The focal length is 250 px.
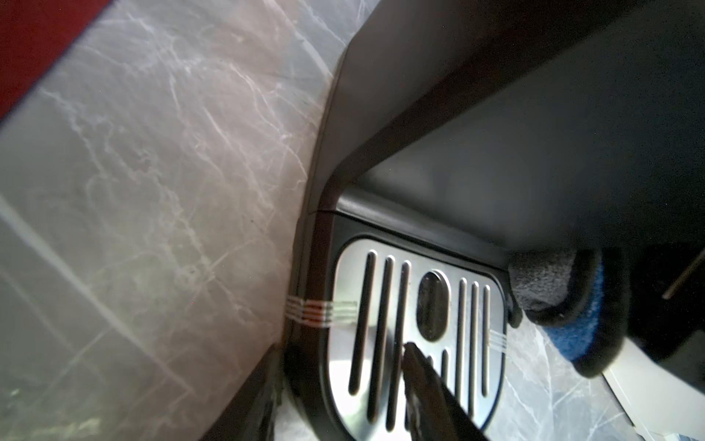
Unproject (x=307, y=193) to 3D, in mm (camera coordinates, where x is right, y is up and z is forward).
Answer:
(-18, 10, 115)

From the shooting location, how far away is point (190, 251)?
9.1cm

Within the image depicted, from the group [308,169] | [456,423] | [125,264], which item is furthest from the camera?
[308,169]

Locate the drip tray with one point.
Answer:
[415, 336]

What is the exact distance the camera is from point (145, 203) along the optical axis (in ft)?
0.284

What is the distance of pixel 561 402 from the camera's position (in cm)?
19.2

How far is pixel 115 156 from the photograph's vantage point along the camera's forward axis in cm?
8.5

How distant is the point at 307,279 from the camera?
0.319 feet

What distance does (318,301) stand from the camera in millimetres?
94

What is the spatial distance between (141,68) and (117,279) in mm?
72

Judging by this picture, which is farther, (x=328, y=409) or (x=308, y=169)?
(x=308, y=169)

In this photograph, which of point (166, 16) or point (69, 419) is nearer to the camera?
point (69, 419)

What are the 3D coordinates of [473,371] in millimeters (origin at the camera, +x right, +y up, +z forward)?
(65, -73, 125)

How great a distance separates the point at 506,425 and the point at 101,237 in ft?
0.762

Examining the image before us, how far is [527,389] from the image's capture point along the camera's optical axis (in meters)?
0.174

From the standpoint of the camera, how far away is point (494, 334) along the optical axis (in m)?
0.137

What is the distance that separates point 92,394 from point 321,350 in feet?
0.226

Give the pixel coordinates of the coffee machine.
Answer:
(534, 152)

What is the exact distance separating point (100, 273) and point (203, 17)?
103mm
